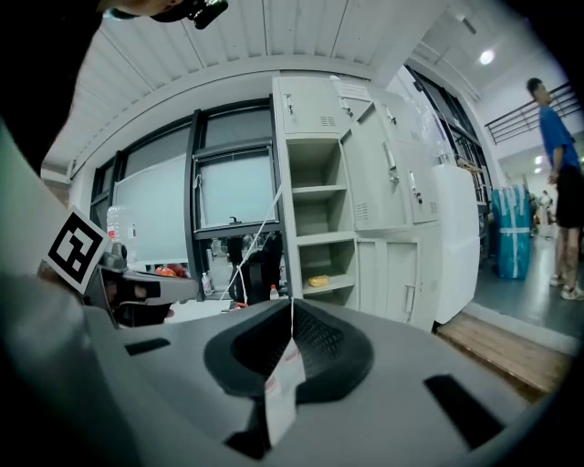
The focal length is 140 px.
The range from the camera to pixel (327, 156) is 728 mm.
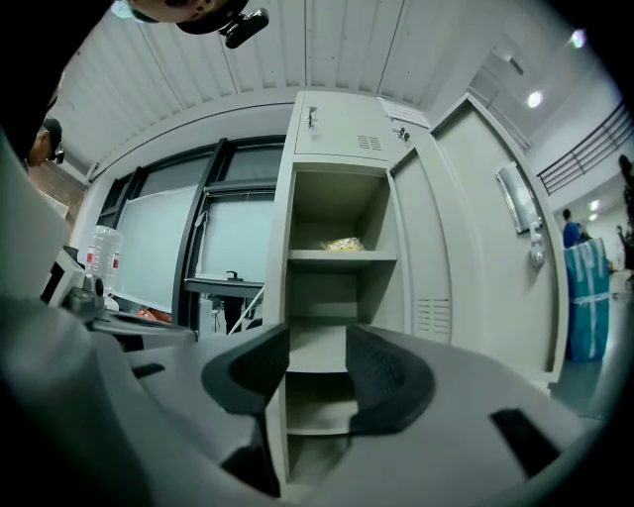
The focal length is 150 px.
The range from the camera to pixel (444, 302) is 189 mm.
